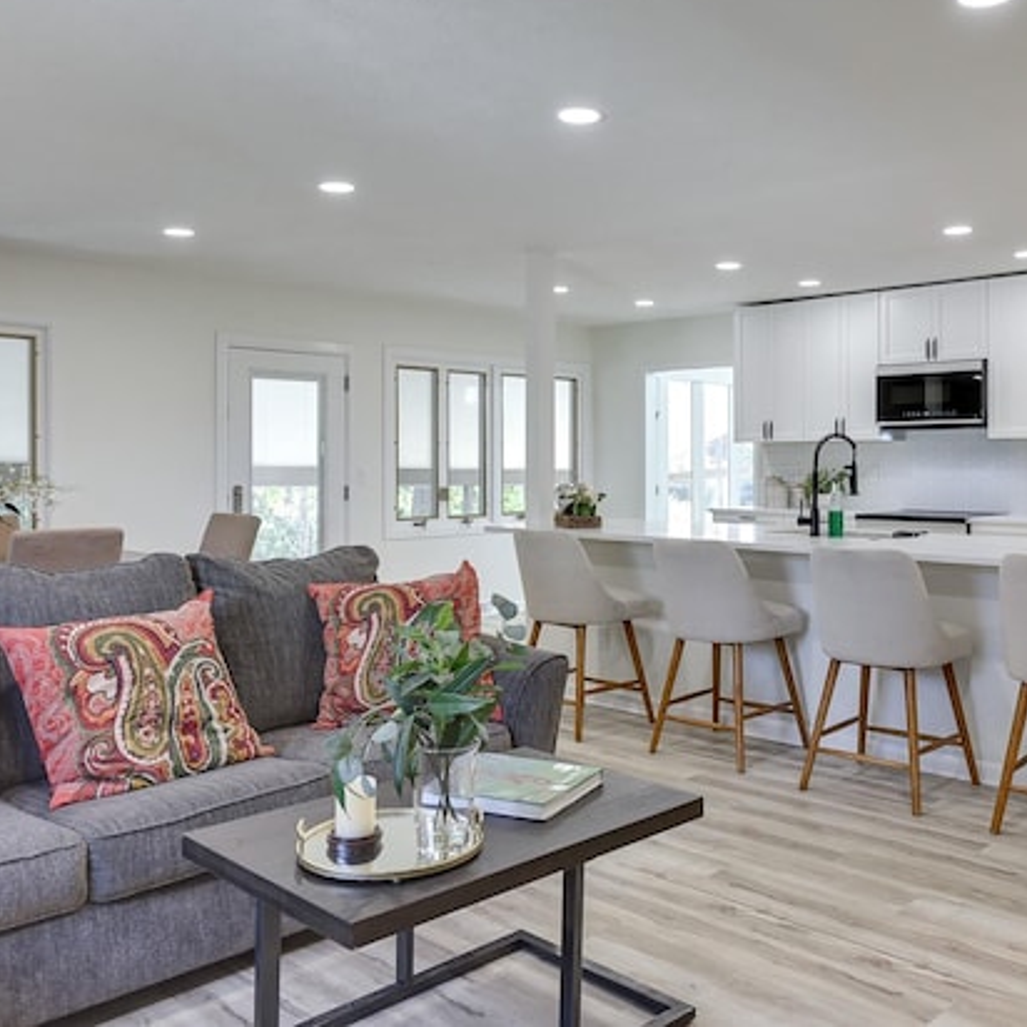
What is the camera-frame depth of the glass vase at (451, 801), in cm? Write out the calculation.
Edge pixels: (447, 748), (446, 859)
Physical span across the line of sight ≈ 20.1 cm
Span in the image = √((447 - 446)² + (859 - 748)²) = 111 px
Focal length ≈ 1090 px
Distance from the camera = focal length × physical span / span in the image = 1090 × 20.1 / 111 = 197.4 cm
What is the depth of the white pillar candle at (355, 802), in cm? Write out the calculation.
Edge pixels: (356, 775), (356, 839)
Physical span across the line of sight ≈ 11.1 cm
Span in the image = 839 - 775 = 64 px
Distance from the camera = focal length × physical span / span in the image = 1090 × 11.1 / 64 = 189.0 cm
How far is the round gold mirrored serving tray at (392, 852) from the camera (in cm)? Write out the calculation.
Edge pixels: (294, 845), (482, 845)
Physical span across the line of sight ≈ 32.5 cm
Span in the image = 482 - 294 = 188 px
Distance from the camera = focal length × physical span / span in the image = 1090 × 32.5 / 188 = 188.4 cm
